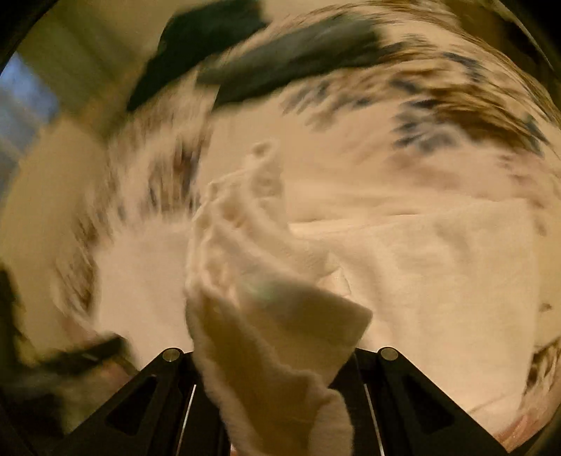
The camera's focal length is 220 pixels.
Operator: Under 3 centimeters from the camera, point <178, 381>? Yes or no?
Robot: No.
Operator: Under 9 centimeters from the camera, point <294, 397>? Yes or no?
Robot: Yes.
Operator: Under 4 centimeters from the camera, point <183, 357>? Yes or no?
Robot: No.
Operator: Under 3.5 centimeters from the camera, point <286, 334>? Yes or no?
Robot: No.
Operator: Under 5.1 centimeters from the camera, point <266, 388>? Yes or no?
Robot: No.
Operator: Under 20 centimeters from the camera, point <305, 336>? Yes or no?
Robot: Yes.
